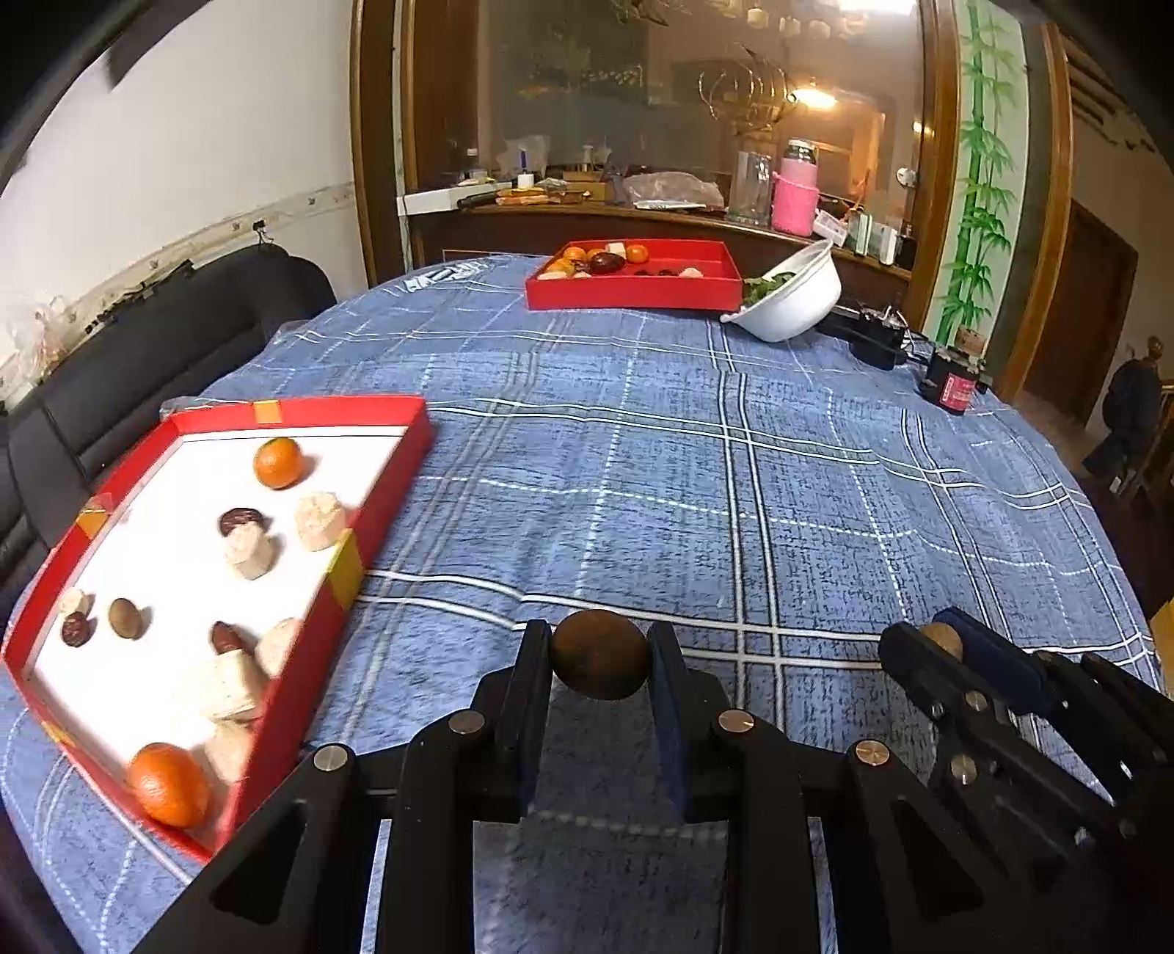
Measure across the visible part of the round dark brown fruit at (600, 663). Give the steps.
True size ≈ 2.3 cm
Edges: (600, 610), (600, 699)
Apparent size = 699 - 610 = 89 px
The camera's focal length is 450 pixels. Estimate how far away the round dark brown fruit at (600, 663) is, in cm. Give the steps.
Depth = focal length · true size / apparent size = 450 · 2.3 / 89 = 11.6 cm
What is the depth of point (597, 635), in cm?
10.9
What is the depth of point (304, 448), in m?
0.256
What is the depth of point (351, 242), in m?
1.224
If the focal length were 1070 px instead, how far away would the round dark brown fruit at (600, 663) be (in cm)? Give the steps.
Depth = focal length · true size / apparent size = 1070 · 2.3 / 89 = 27.7 cm
